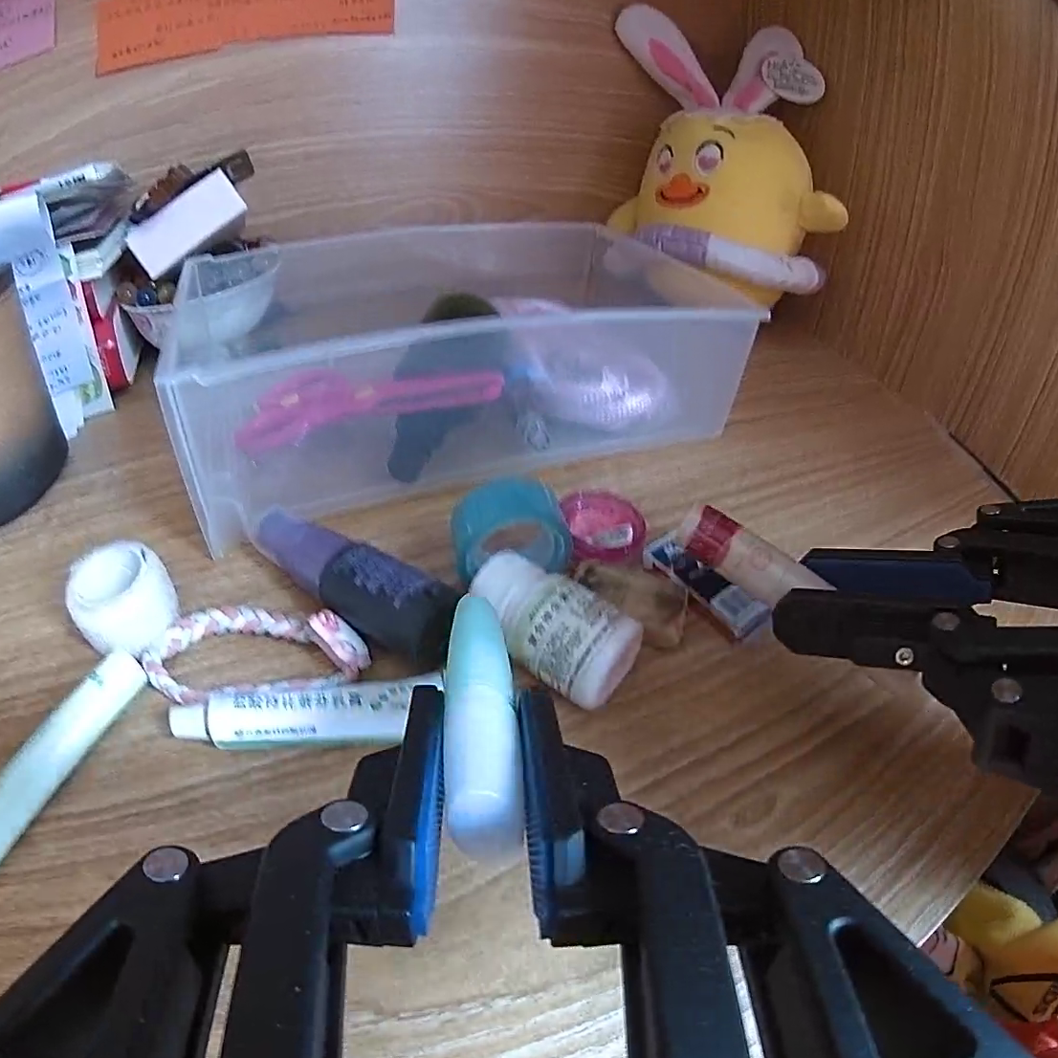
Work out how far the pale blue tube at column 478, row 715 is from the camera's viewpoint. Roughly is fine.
4 in
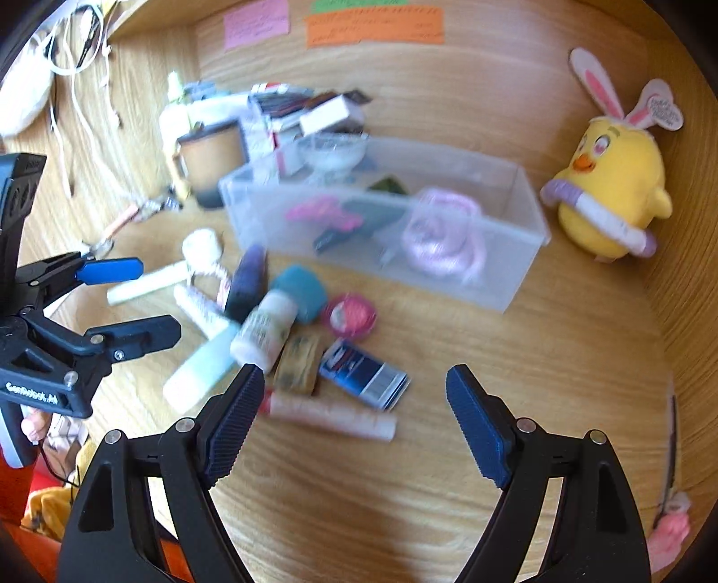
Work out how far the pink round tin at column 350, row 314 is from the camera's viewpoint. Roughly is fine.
7 in
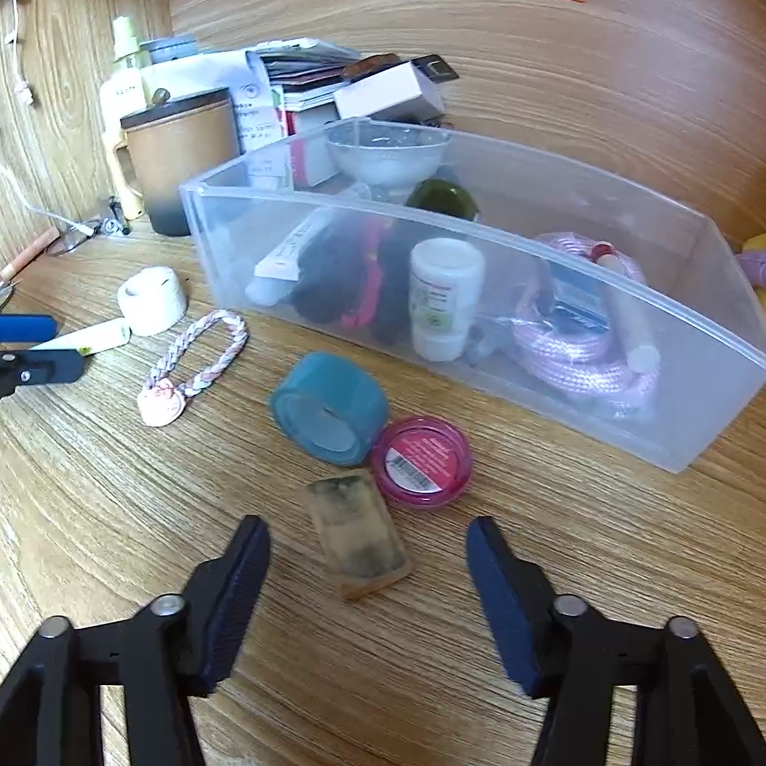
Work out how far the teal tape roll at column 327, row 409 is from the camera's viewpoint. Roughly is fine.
5 in
